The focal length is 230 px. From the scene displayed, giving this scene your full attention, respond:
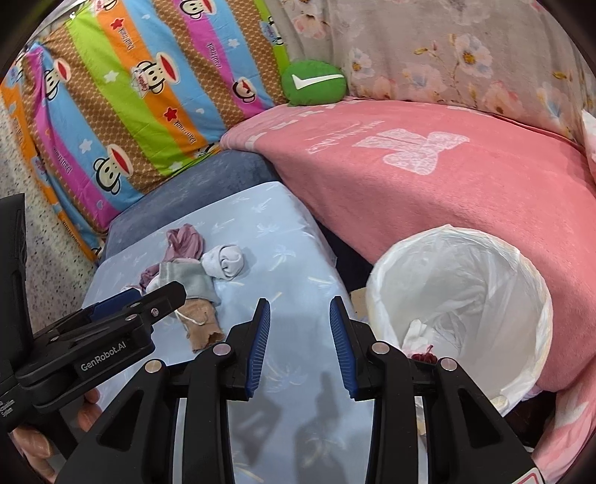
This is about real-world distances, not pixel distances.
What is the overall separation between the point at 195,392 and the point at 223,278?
287 mm

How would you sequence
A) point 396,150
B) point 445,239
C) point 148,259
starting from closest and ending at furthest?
point 445,239 < point 396,150 < point 148,259

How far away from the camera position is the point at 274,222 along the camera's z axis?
0.416 meters

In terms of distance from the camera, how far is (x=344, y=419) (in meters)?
0.166

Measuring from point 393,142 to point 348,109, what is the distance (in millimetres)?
449

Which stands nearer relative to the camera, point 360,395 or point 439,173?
point 360,395

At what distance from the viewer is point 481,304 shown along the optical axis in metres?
0.282

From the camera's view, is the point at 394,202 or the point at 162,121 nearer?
the point at 394,202

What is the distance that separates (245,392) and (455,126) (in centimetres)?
72.0

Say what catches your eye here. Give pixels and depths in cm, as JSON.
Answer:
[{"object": "pink blanket", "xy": [446, 186], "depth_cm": 30.3}, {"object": "bin", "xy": [461, 294], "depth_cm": 31.8}]

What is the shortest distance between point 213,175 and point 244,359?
811 millimetres

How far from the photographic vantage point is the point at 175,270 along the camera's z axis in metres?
0.296

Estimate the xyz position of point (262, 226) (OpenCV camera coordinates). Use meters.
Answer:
(-0.068, -0.043, 0.416)

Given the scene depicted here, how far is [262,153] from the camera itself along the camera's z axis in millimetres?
749

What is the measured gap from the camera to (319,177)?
1.740ft

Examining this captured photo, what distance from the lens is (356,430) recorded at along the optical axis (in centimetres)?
15.5

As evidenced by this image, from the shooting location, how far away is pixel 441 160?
0.360 meters

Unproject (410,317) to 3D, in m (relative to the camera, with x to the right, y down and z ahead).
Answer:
(0.202, 0.121, 0.376)
